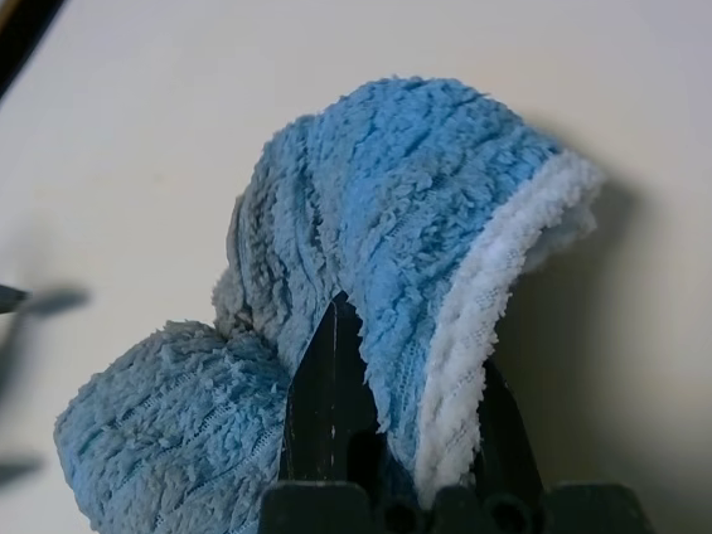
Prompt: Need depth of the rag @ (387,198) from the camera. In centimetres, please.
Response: around 9.7cm

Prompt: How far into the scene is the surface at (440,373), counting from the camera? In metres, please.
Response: around 0.079m

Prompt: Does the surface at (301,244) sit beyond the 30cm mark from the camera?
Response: no

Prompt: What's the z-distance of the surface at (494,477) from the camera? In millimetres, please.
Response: around 75mm

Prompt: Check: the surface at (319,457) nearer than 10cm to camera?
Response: yes

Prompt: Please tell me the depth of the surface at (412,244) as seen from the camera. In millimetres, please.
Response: around 89mm

